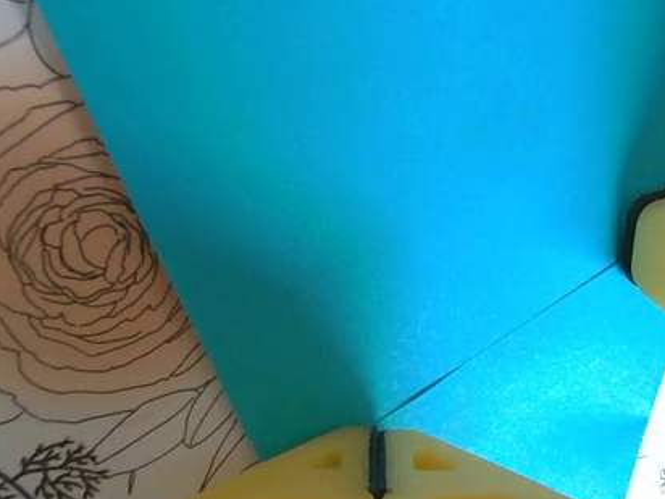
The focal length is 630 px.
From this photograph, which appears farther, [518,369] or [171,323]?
[518,369]

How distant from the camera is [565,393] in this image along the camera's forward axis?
0.11 metres

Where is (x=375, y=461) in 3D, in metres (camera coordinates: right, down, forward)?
(0.005, 0.027, 0.080)

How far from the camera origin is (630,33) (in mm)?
100

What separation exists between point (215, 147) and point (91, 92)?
15 mm

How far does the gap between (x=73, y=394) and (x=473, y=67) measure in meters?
0.07

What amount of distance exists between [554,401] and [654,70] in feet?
0.20

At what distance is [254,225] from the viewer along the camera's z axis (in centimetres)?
8.1

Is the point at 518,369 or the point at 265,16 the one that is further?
the point at 518,369

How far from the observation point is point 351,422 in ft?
0.31

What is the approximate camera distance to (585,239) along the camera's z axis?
10.5 centimetres

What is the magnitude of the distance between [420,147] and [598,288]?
45 millimetres

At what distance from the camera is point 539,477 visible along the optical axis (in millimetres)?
111

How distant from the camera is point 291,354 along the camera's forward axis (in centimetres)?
8.7

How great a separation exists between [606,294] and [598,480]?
0.04 m

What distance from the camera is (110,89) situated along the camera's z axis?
2.79 inches

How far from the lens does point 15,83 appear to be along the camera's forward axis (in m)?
0.07

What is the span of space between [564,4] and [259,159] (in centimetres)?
5.4

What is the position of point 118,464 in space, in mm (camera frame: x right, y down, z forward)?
(-27, 27, 81)

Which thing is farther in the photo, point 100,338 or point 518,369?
point 518,369

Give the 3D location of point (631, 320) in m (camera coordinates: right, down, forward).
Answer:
(0.055, 0.013, 0.113)
